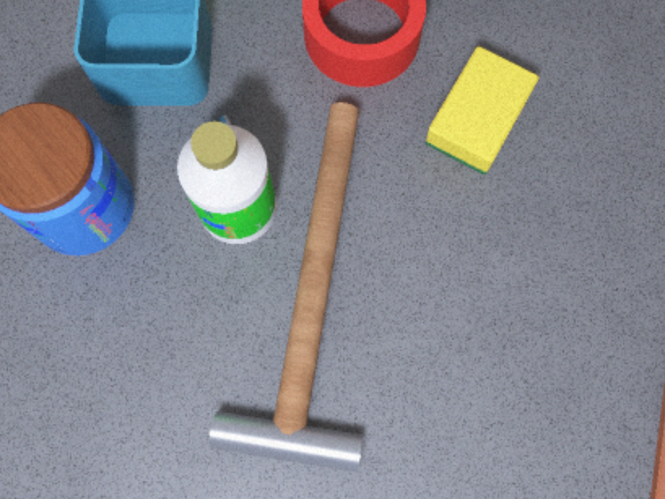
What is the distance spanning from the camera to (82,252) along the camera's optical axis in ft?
2.058

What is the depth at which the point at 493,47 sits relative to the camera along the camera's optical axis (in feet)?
2.259

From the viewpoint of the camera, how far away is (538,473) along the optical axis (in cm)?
59.4

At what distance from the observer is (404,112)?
26.47 inches

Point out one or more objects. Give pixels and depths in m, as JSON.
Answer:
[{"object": "sponge", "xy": [480, 109], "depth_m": 0.637}, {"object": "bin", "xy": [145, 34], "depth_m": 0.690}]

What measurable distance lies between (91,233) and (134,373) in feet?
0.371

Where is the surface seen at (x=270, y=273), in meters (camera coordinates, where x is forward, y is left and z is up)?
(0.636, 0.050, -0.019)

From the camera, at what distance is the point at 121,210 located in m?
0.614

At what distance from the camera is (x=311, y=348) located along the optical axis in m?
0.596

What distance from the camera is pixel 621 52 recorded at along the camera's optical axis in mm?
687

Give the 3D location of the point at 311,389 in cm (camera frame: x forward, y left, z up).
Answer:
(59.6, 1.6, -10.5)

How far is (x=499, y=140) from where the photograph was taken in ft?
2.067
